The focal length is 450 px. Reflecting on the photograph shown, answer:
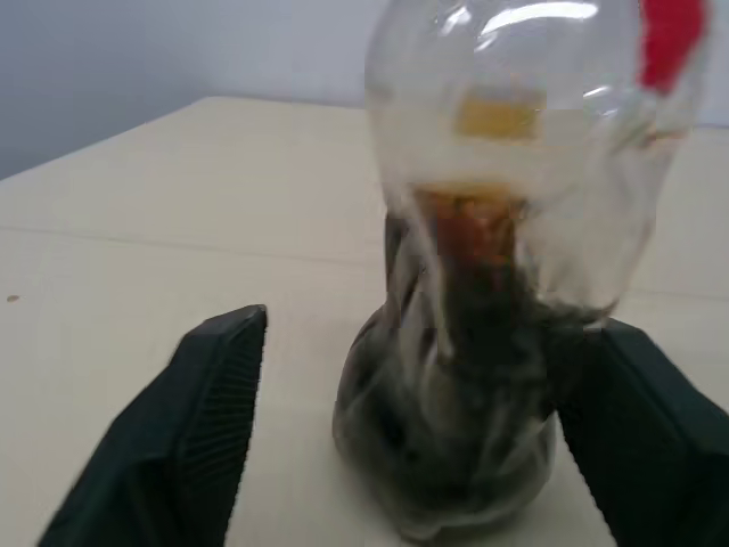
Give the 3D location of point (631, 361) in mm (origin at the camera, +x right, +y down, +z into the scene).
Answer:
(43, 13, 71)

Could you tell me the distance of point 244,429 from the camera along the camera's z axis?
0.079 meters

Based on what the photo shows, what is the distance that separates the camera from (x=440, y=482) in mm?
92

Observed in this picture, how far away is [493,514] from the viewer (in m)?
0.097

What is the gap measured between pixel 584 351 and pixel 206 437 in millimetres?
62

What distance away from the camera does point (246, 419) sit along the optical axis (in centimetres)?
8.1

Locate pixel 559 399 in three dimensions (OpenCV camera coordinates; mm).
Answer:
(36, 22, 82)

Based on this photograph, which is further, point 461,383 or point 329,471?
point 329,471

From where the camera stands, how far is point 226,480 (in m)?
0.070

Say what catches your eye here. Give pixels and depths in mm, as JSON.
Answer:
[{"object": "little dark drink", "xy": [456, 455], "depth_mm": 86}]

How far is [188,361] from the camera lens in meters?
0.071

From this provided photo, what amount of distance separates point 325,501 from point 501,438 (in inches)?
1.89

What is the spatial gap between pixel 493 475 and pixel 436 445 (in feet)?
0.051

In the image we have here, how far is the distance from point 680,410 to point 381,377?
5.4cm

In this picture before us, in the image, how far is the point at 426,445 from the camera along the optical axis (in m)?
0.088

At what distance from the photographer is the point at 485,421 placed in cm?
8.0
